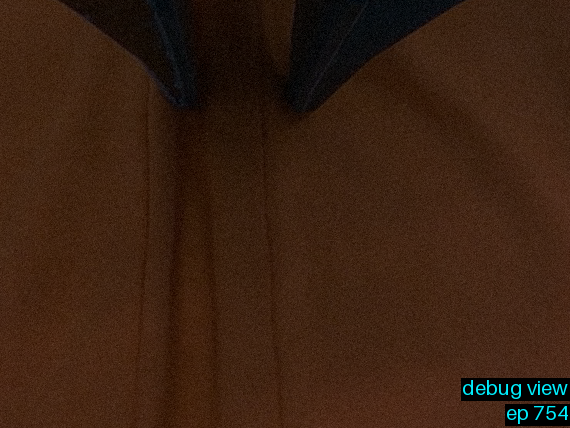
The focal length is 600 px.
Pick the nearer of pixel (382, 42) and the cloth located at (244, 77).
pixel (382, 42)

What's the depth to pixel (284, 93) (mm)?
143

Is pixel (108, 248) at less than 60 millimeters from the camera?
No.

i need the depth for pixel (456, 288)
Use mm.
133

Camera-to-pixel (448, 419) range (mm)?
125

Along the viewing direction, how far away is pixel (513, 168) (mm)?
141

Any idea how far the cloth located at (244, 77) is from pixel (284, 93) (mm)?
10

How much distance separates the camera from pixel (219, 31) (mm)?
147

